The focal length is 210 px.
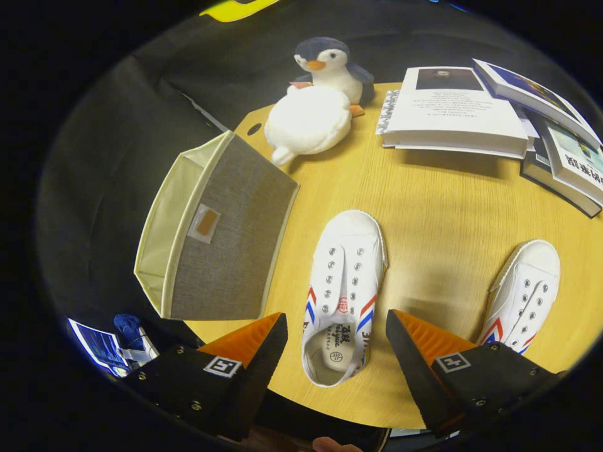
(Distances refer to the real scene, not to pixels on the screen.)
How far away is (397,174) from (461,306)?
0.752 feet

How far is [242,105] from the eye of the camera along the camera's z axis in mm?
718

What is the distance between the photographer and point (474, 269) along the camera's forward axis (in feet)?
0.567

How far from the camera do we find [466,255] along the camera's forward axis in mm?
184

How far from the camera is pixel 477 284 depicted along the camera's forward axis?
0.164 metres

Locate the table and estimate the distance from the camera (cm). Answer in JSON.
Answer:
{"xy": [443, 207], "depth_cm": 22.2}

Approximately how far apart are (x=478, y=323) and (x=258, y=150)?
1.963 ft

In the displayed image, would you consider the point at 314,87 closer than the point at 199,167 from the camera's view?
Yes

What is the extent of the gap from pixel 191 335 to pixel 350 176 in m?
1.413

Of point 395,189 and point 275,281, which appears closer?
point 395,189

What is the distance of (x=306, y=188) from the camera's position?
1.163 feet

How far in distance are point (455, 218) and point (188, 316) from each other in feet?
1.169

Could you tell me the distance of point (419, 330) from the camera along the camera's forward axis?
92 millimetres

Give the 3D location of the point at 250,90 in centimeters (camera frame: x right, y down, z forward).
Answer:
(-22.4, -59.5, 61.0)

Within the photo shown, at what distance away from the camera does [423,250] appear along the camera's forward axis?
217 mm

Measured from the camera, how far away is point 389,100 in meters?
0.289

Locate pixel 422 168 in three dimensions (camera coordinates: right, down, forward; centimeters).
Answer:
(17.5, -10.1, 25.7)

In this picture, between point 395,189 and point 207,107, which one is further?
point 207,107
